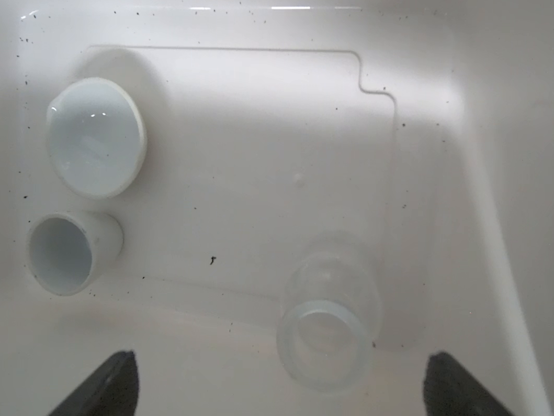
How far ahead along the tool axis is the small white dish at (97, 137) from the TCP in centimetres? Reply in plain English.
Roughly 13.2 cm.

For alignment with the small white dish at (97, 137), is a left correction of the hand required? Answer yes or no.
yes

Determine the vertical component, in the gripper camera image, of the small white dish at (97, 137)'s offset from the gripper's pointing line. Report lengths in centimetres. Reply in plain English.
Move 1.2 cm up.

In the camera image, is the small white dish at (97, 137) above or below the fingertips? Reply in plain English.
The small white dish at (97, 137) appears above the fingertips in the camera image.

